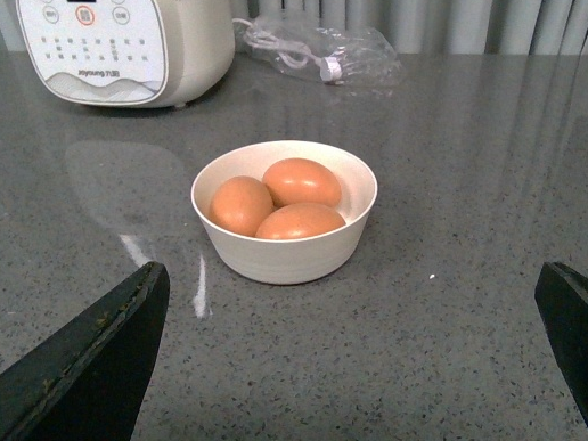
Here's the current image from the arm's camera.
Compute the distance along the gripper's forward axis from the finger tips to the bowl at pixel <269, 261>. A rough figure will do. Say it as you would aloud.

Five inches.

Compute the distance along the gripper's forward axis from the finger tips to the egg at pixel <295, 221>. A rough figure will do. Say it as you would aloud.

Five inches.

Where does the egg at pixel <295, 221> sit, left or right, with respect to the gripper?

Left.

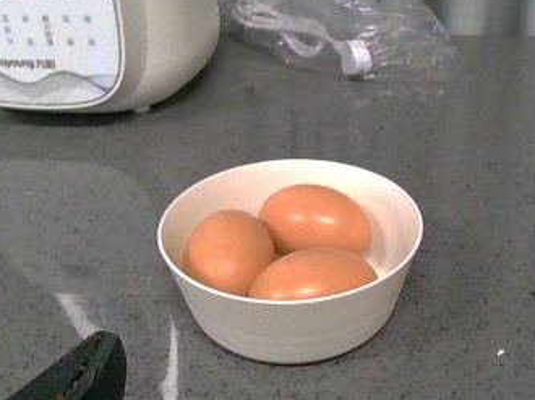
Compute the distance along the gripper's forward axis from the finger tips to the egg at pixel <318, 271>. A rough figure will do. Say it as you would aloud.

Six inches.

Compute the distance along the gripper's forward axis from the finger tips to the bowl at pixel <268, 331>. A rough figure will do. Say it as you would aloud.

Five inches.

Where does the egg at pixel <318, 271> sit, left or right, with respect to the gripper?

Left.

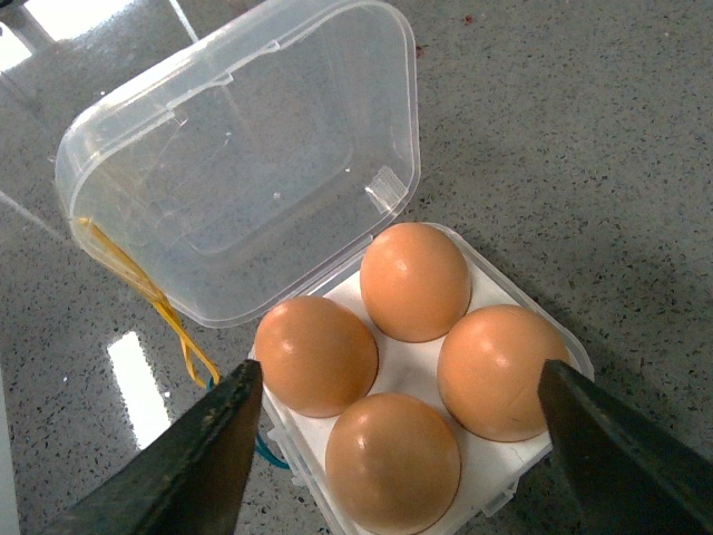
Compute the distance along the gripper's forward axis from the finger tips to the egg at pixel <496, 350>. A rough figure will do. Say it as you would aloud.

One inch.

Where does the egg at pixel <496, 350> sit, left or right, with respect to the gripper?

Right.

